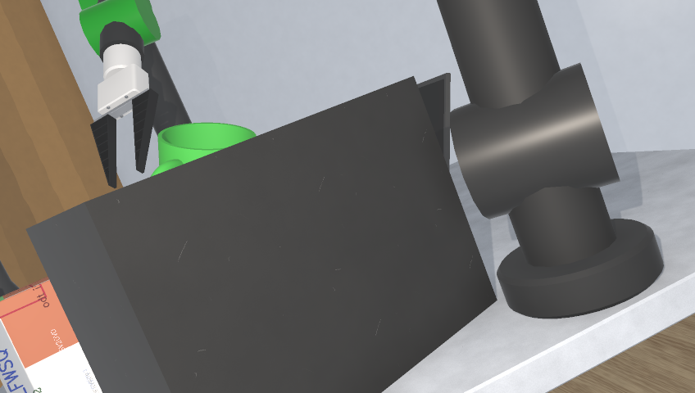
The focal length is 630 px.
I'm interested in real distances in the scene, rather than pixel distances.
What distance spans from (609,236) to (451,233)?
12.9 cm

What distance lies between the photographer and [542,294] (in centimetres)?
49.3

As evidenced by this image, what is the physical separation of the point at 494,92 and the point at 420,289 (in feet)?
0.565

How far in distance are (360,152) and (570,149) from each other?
0.527 ft

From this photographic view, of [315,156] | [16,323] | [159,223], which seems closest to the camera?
[159,223]

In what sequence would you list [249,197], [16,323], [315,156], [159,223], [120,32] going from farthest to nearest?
[120,32]
[16,323]
[315,156]
[249,197]
[159,223]

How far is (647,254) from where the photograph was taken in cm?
48.5

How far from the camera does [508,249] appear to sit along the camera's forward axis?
71.4 cm

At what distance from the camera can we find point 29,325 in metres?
0.580

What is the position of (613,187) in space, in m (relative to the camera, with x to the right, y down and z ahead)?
(0.336, -0.011, 0.792)

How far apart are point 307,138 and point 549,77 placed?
0.644 ft

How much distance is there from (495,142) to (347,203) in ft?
0.411

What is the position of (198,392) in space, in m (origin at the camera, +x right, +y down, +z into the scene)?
(-0.096, 0.126, 0.403)

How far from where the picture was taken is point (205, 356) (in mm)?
409

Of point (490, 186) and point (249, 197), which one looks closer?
point (249, 197)

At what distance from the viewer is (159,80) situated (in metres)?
1.095

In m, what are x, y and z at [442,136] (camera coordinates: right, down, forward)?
(0.162, -0.103, 1.070)

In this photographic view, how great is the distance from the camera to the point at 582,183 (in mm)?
489

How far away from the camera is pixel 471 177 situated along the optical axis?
0.498 metres

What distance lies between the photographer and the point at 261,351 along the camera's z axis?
43.3 cm

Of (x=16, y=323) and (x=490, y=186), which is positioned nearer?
(x=490, y=186)

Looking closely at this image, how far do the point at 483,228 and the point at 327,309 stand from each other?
0.423m

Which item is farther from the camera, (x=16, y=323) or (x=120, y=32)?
(x=120, y=32)
